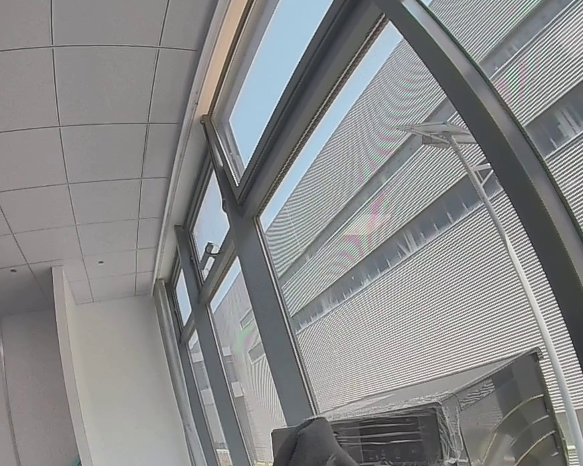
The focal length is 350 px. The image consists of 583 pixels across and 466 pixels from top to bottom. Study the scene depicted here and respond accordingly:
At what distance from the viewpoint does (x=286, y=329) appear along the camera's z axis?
190.0 cm

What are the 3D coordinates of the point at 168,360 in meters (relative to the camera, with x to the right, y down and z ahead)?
(-1.888, 1.884, 4.863)

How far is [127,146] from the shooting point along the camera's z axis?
2702 millimetres

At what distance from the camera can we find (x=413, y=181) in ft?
3.774

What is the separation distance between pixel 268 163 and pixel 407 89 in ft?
3.075

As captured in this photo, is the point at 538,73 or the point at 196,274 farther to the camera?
the point at 196,274

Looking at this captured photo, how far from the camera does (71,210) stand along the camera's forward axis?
309.8 cm

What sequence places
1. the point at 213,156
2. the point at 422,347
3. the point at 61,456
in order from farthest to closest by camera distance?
the point at 61,456, the point at 213,156, the point at 422,347

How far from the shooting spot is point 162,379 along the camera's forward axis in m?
4.774

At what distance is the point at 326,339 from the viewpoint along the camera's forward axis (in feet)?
5.248

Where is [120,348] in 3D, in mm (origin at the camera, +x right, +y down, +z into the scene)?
(-2611, 1659, 4735)

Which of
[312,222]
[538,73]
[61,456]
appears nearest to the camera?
[538,73]

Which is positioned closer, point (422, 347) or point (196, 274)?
point (422, 347)

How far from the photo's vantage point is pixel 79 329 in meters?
4.597

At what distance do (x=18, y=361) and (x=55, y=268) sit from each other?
180.0cm

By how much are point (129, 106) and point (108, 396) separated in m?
4.019

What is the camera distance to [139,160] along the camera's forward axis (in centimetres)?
288.2

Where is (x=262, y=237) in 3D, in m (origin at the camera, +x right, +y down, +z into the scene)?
(-0.184, 0.024, 2.219)

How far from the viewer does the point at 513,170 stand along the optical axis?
27.88 inches

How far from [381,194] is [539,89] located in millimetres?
643

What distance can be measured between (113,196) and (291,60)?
88.62 inches

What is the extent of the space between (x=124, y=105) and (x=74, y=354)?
320.0 cm

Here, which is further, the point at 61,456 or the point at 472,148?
the point at 61,456
